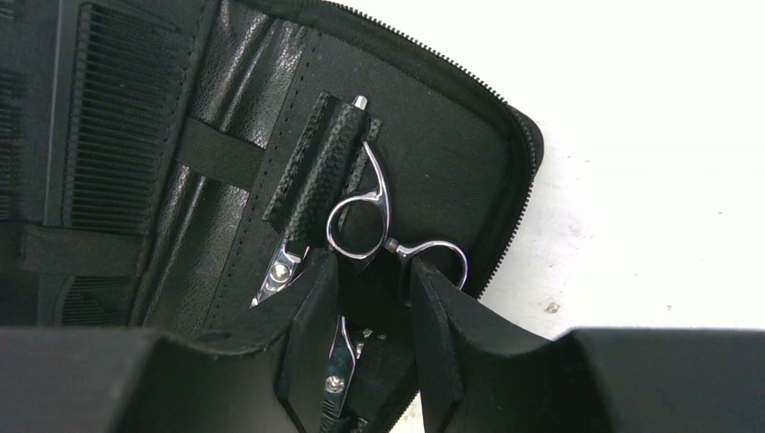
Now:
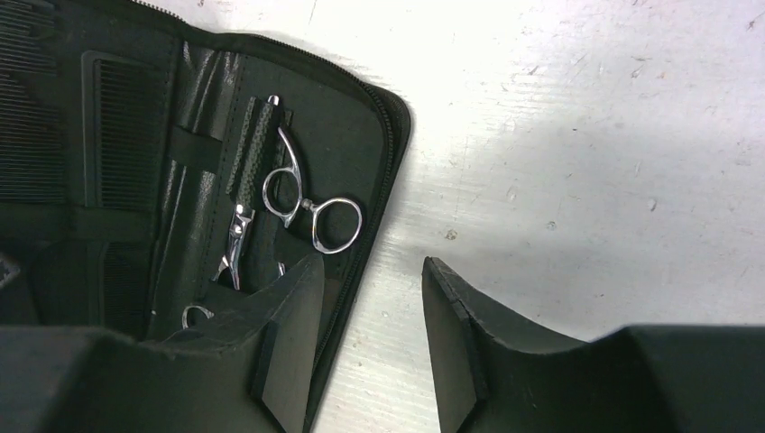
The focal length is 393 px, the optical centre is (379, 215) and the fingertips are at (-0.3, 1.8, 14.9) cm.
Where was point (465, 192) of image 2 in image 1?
[577, 265]
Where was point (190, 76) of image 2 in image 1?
[225, 48]
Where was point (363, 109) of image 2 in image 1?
[484, 130]
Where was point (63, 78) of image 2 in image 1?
[24, 23]
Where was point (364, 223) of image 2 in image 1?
[469, 276]
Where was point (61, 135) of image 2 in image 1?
[14, 116]
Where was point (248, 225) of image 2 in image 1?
[296, 265]
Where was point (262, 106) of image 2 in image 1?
[339, 108]
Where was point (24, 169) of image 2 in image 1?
out of view
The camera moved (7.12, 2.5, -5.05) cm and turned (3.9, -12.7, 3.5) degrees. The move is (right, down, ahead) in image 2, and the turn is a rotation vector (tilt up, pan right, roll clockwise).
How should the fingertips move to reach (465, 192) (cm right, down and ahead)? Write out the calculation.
Match in image 1: (577, 265)
Lens distortion: small
Corrected for the turn = (577, 265) rotated by (-3.9, 12.7, -3.5) degrees = (710, 285)
Shift in x = 710 - 465 = 245 px
Pixels from centre = 710 - 379 = 331 px
Depth = (focal length × move right - pixels from centre × move ahead) / shift = (393 × 7.12 - 331 × (-5.05)) / 245 = (2798.16 - (-1671.55)) / 245 = 4469.71 / 245 = 18.2 cm
Right of the camera = (x - centre x) × depth / focal length = (465 - 379) × 18.2 / 393 = 4.0 cm
Down from the camera = (y - centre y) × depth / focal length = (192 - 215) × 18.2 / 393 = -1.1 cm
Offset = (right, down, depth) - fingertips = (4.0, -1.1, 18.2) - (-0.3, 1.8, 14.9) = (4.3, -2.9, 3.3) cm
Between the fingers? no
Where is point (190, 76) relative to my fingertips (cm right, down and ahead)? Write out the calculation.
Match in image 1: (225, 48)
Lens distortion: small
Corrected for the turn = (225, 48) rotated by (-3.9, 12.7, -3.5) degrees = (313, 94)
Shift in x = 313 - 190 = 123 px
Pixels from centre = 313 - 379 = -66 px
Depth = (focal length × move right - pixels from centre × move ahead) / shift = (393 × 7.12 - (-66) × (-5.05)) / 123 = (2798.16 - 333.3) / 123 = 2464.86 / 123 = 20.0 cm
Right of the camera ≈ -9.8 cm
Down from the camera ≈ -7.2 cm
Offset = (right, down, depth) - fingertips = (-9.8, -7.2, 20.0) - (-0.3, 1.8, 14.9) = (-9.5, -9.0, 5.1) cm
Between the fingers? no
